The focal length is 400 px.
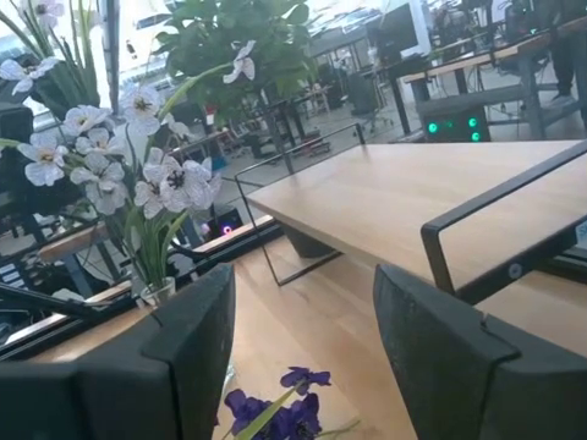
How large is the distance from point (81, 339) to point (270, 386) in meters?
0.440

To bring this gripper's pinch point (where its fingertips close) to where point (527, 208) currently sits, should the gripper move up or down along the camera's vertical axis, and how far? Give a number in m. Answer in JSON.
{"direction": "up", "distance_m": 0.025}

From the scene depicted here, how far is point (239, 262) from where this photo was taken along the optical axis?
2.468ft

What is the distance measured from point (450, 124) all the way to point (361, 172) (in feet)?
11.197

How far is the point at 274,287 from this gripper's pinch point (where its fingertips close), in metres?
0.497

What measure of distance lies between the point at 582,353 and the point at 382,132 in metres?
3.676

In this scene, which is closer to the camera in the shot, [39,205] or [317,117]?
[39,205]

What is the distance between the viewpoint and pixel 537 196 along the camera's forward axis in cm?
24.8

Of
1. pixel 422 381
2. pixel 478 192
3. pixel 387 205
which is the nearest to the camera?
pixel 422 381

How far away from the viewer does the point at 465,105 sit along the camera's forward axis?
11.278ft

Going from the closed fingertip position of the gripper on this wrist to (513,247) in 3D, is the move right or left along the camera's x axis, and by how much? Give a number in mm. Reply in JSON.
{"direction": "right", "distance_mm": 108}

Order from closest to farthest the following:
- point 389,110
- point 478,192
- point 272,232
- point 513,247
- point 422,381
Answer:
point 422,381, point 513,247, point 478,192, point 272,232, point 389,110

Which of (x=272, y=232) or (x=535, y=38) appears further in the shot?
(x=535, y=38)

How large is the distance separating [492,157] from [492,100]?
3.393 metres

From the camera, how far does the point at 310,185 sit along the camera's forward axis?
48.3 cm

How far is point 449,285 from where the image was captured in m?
0.185

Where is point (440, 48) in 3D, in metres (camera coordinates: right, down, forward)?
(1.258, -1.474, 3.409)

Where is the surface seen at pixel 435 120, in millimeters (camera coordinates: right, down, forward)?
(1264, -889, 3555)

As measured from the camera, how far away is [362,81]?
3765 millimetres

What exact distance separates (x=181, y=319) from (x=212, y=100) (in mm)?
574

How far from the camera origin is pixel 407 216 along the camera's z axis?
28.6 centimetres

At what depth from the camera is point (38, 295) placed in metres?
0.675

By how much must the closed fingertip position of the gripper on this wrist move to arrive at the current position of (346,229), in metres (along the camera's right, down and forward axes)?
(0.036, -0.011, 0.196)

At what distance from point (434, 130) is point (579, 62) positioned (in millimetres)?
1181

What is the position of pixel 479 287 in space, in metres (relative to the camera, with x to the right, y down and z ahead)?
(0.088, 0.032, 0.190)

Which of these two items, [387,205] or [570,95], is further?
[570,95]

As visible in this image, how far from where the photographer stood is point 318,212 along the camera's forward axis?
0.369m
